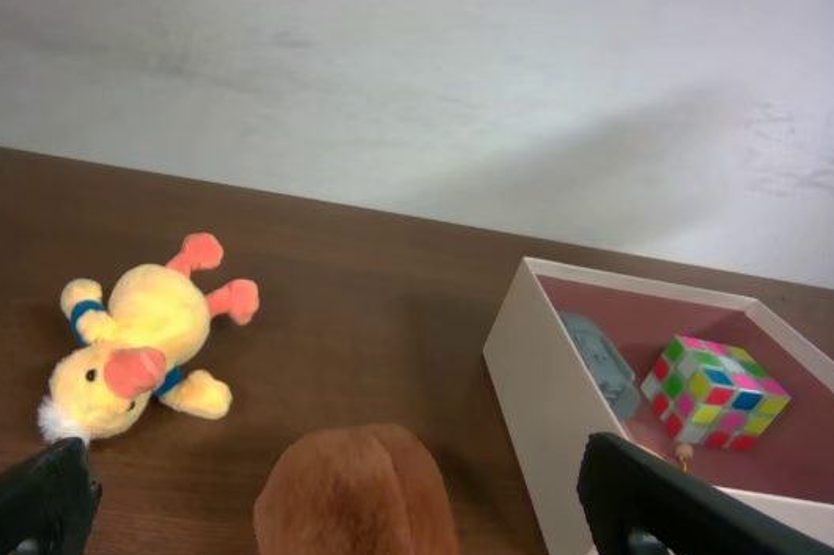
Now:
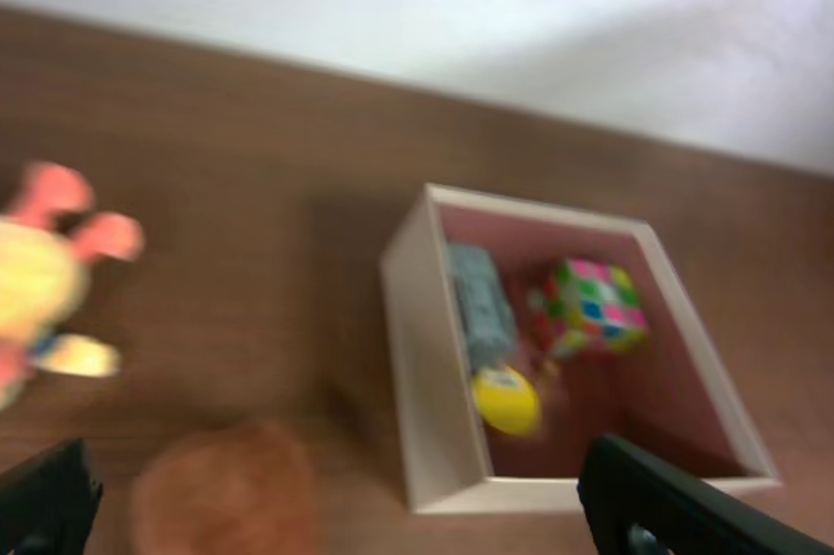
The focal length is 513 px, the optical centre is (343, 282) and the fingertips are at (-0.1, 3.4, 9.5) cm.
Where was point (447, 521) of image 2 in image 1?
out of view
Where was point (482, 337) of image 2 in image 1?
[604, 380]
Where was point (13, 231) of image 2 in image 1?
[167, 272]
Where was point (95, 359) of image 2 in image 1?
[217, 396]
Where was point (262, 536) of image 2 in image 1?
[403, 499]
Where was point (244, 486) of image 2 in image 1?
[384, 451]
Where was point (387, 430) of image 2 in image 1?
[514, 498]
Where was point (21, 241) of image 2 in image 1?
[172, 279]
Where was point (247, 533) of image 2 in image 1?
[389, 492]
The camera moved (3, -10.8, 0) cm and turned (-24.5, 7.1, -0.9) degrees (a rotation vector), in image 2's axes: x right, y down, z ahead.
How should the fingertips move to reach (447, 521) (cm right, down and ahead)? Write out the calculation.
Match in image 1: out of view, so can't triangulate
Depth ≈ 31.5 cm
Right of the camera = (x − centre x) × depth / focal length = (447 − 343) × 31.5 / 513 = 6.4 cm
Down from the camera = (y − centre y) × depth / focal length = (521 − 282) × 31.5 / 513 = 14.7 cm
Offset = (right, down, depth) − fingertips = (6.4, 14.7, 31.5) − (-0.1, 3.4, 9.5) = (6.5, 11.3, 22.0) cm
Would the fingertips close on that exact spot? no
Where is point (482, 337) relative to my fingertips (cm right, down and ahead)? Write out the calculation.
Match in image 1: (604, 380)
Lens distortion: small
With the camera's turn undone = (604, 380) rotated by (24.5, -7.1, 0.9) degrees = (530, 161)
Parallax in y = 161 − 337 = -176 px
Pixels from centre = 161 − 282 = -121 px
Depth = (focal length × move down − pixels from centre × move ahead) / parallax = (513 × (-10.8) − (-121) × 0) / (-176) = (-5540.4 − 0) / (-176) = -5540.4 / (-176) = 31.5 cm
Right of the camera = (x − centre x) × depth / focal length = (482 − 343) × 31.5 / 513 = 8.5 cm
Down from the camera = (y − centre y) × depth / focal length = (337 − 282) × 31.5 / 513 = 3.4 cm
Offset = (right, down, depth) − fingertips = (8.5, 3.4, 31.5) − (-0.1, 3.4, 9.5) = (8.6, 0.0, 22.0) cm
Would the fingertips close on that exact spot? no
